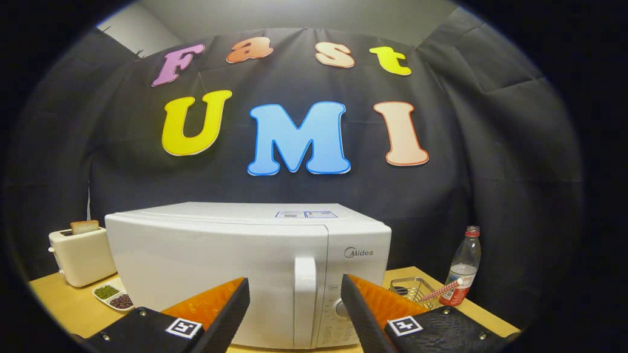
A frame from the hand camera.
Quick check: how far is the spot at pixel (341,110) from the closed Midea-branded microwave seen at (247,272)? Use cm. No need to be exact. 66cm
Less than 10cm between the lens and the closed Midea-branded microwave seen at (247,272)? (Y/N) N
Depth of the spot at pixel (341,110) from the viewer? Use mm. 675mm
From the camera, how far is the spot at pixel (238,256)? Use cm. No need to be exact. 17cm
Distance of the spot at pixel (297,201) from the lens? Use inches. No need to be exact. 24in
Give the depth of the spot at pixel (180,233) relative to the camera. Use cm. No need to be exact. 16cm
